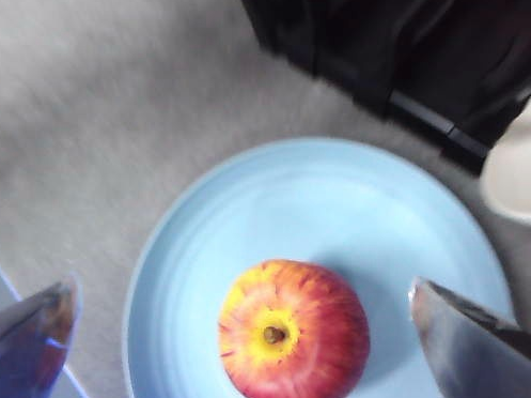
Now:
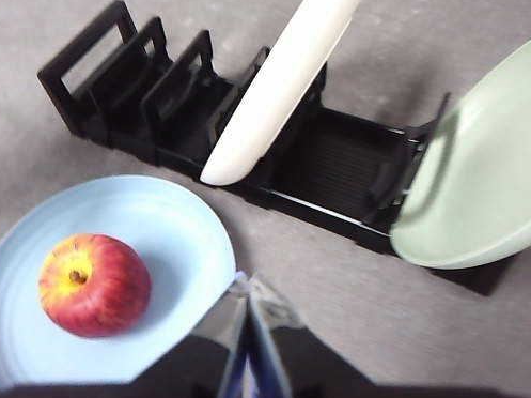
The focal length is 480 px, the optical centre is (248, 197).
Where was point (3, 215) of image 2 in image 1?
[170, 160]
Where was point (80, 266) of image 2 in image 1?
[281, 322]
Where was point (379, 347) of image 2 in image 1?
out of view
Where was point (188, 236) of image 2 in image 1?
[430, 255]
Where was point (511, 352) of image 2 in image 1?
out of view
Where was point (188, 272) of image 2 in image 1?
hidden
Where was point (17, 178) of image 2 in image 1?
[188, 106]
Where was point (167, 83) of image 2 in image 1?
out of view
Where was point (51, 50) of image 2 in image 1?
out of view
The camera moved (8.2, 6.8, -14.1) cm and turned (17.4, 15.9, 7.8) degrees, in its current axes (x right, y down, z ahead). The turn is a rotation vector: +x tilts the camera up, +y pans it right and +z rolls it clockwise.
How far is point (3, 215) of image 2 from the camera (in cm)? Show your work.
Same point in image 1: (170, 160)
Lens distortion: small
With the camera's turn undone = (170, 160) rotated by (-17.4, -15.9, -7.8) degrees = (23, 334)
Disparity in y = 334 − 215 = 119 px
Pixels from centre = 334 − 197 = 137 px
Depth = (focal length × move down − pixels from centre × move ahead) / disparity = (480 × 6.8 − 137 × (-14.1)) / 119 = (3264 − (-1931.7)) / 119 = 5195.7 / 119 = 43.7 cm
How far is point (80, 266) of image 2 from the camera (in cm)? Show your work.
Same point in image 1: (281, 322)
Lens distortion: small
With the camera's turn undone = (281, 322) rotated by (-17.4, -15.9, -7.8) degrees = (171, 504)
Disparity in y = 504 − 266 = 238 px
Pixels from centre = 504 − 197 = 307 px
Depth = (focal length × move down − pixels from centre × move ahead) / disparity = (480 × 6.8 − 307 × (-14.1)) / 238 = (3264 − (-4328.7)) / 238 = 7592.7 / 238 = 31.9 cm
